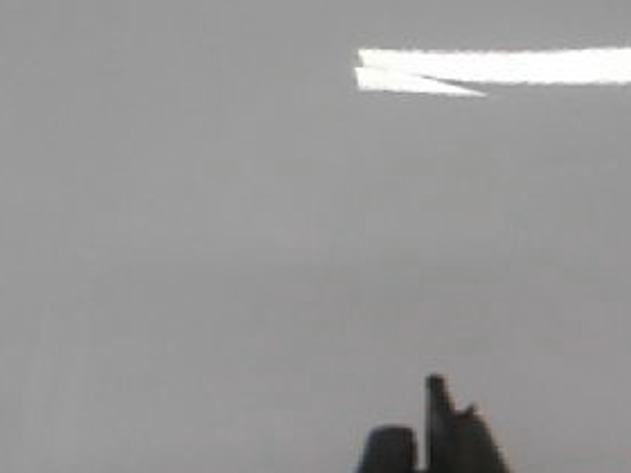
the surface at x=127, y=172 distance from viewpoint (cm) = 35.0
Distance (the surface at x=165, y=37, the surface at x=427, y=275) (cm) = 10.9
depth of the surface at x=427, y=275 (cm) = 34.1
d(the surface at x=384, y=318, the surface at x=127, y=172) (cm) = 9.2
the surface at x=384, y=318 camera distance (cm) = 34.4
